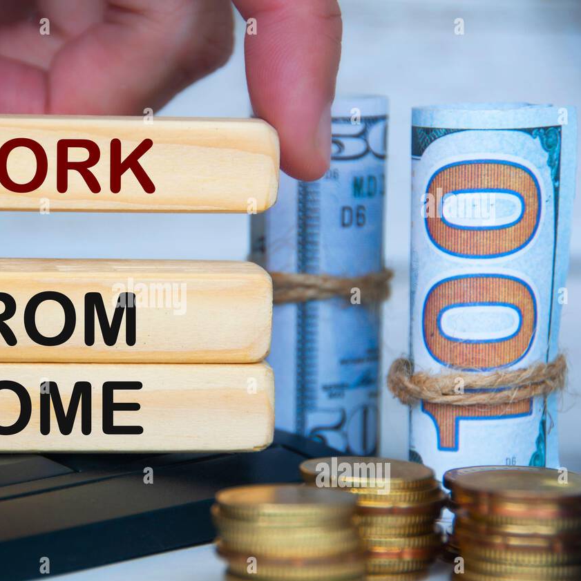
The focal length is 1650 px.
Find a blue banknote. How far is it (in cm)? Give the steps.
Position in the image: (489, 270)
Opposite edges: (475, 464), (497, 106)
Apparent size = sqrt((497 - 475)^2 + (464 - 106)^2) = 359 px
True size: about 6.2 cm
Distance from the camera = focal length * true size / apparent size = 1650 * 6.2 / 359 = 28.5 cm
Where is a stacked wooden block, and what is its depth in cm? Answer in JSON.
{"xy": [41, 307], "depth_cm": 27.2}
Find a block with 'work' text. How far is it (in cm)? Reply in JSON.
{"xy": [45, 162], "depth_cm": 27.0}
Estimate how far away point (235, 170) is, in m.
0.27
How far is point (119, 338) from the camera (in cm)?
27.3
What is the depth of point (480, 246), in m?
0.29
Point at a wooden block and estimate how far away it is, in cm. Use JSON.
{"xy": [83, 287], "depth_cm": 27.2}
